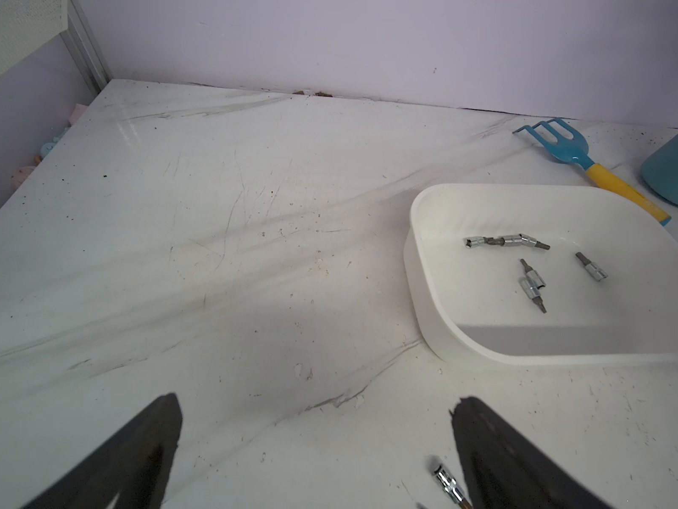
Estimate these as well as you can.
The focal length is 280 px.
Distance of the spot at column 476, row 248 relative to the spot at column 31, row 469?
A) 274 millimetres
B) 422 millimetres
B) 422 millimetres
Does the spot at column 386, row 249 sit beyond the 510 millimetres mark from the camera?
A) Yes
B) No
B) No
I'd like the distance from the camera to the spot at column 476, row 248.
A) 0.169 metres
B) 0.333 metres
B) 0.333 metres
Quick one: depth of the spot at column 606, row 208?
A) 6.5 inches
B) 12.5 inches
B) 12.5 inches
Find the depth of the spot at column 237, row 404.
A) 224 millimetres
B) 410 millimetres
A) 224 millimetres
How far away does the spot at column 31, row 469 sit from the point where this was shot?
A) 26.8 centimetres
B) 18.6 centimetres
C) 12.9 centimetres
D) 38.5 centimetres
B) 18.6 centimetres
